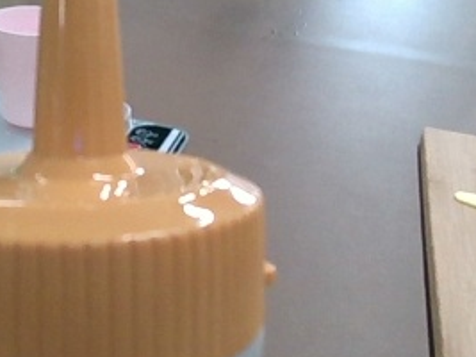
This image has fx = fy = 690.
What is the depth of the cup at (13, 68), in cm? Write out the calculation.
Real size ~ 9.5 cm
Endpoints: (13, 8), (13, 124)
Apparent size = 124 - 8 = 116 px
Distance from the camera = focal length * real size / apparent size = 690 * 9.5 / 116 = 56.5 cm
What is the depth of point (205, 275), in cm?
8.5
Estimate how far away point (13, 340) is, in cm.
8.0
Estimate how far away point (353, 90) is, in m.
0.781
